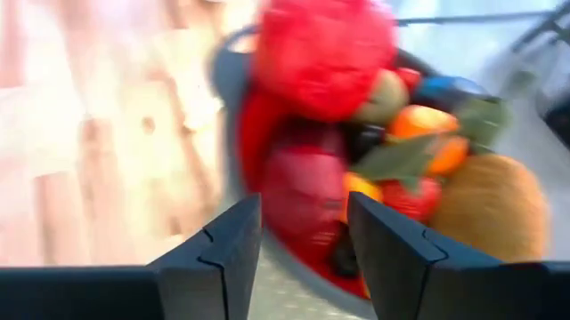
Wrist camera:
the small orange fruit near [420, 120] fingertip range (mm) ... 98
the strawberry near [416, 205] from gripper fingertips (mm) ... 71
axial distance tip to the brown kiwi near [492, 212] (mm) ... 28
fingertip-to-brown kiwi near [492, 212] lateral offset (mm; positive means right) ... +92
